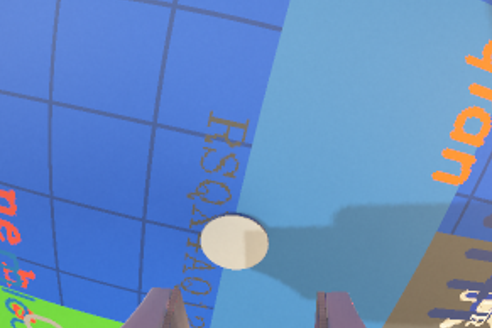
The arm's lateral step to align the jaws with the point at 41,269 is 0.08 metres to the left.
The approach-axis offset between the TCP and the coin seen at 234,240 is 0.03 metres.
Relative to the gripper, the point at 303,68 is on the right.
To be level with the point at 41,269, the gripper must still advance 0.03 metres.
